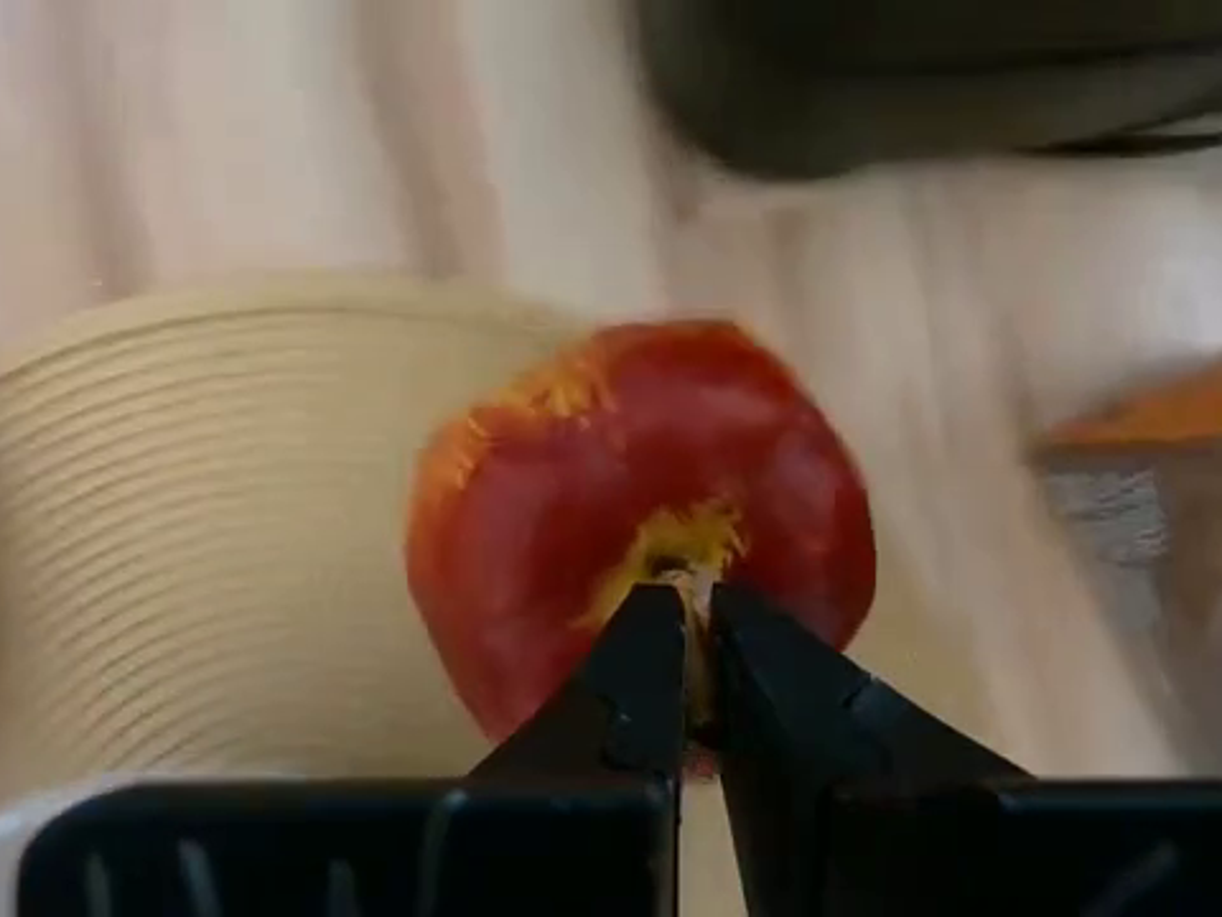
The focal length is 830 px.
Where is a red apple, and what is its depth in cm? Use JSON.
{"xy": [650, 459], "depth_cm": 10.6}
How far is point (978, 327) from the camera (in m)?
0.234
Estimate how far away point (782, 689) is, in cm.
7.4
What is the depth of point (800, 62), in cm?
17.3
